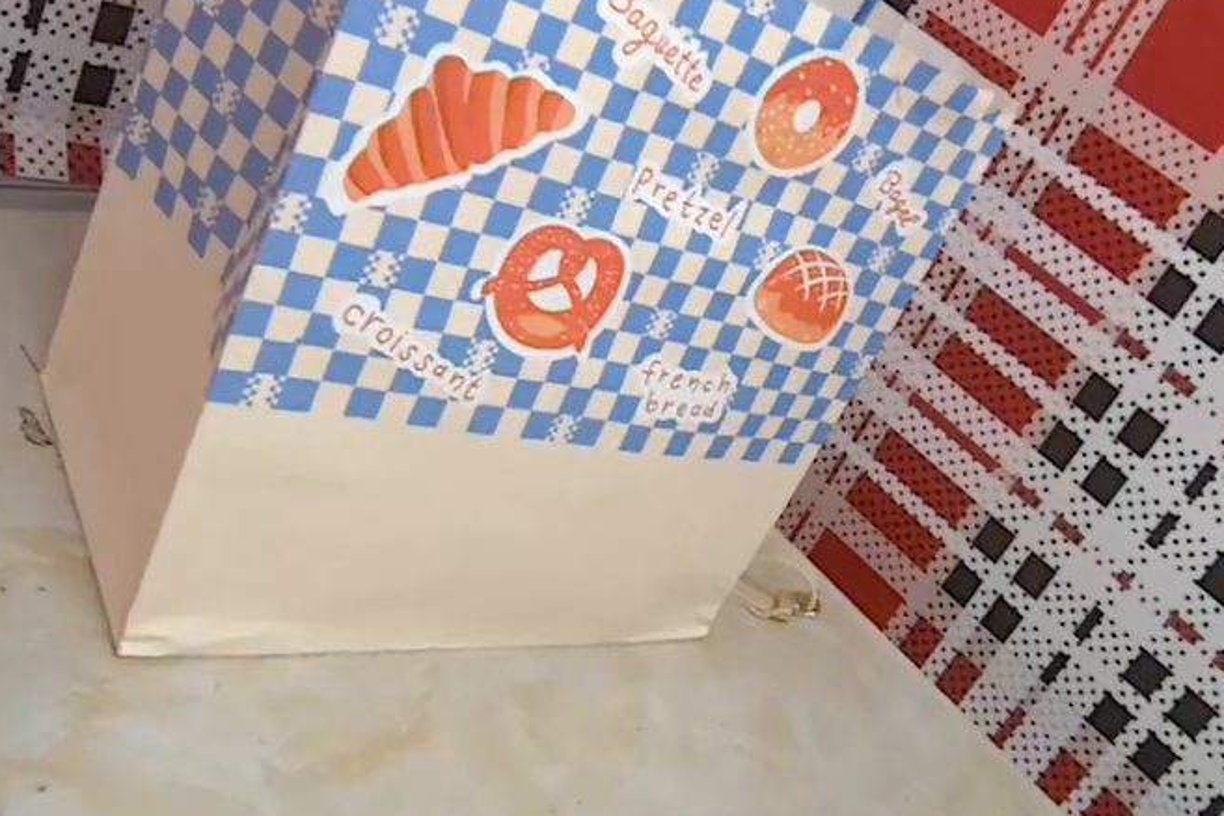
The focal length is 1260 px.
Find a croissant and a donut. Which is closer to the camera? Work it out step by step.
Croissant: pixel (474, 120), depth ≈ 38.0 cm
Donut: pixel (809, 112), depth ≈ 44.9 cm
Depths: 38.0 < 44.9
Closer: croissant
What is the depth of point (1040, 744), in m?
0.741
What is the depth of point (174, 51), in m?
0.436
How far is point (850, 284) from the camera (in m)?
0.515
